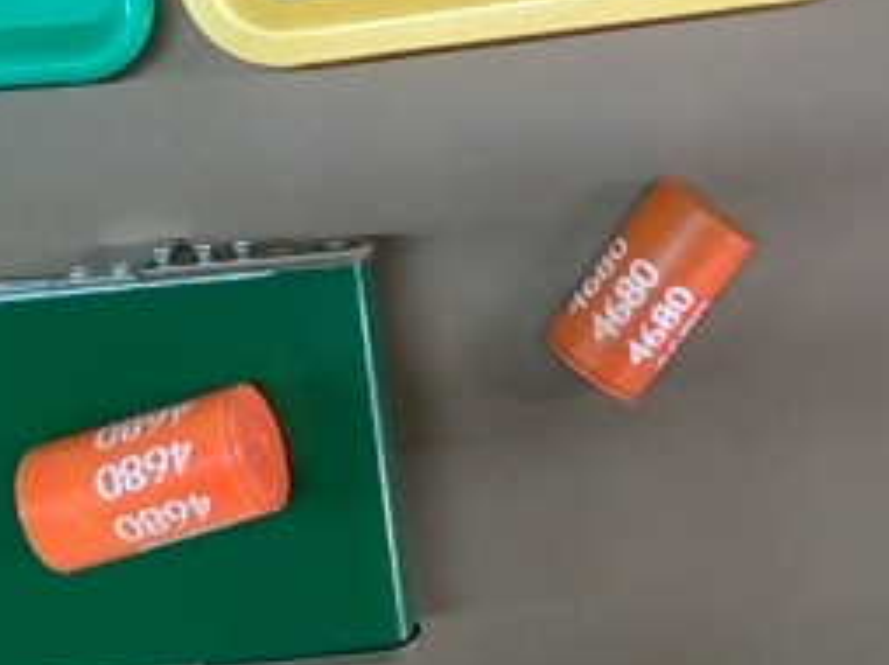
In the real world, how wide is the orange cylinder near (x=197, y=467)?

roughly 4.6 centimeters

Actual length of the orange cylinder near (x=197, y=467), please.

around 9.4 centimeters

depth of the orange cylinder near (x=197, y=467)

Approximately 47.1 centimeters.

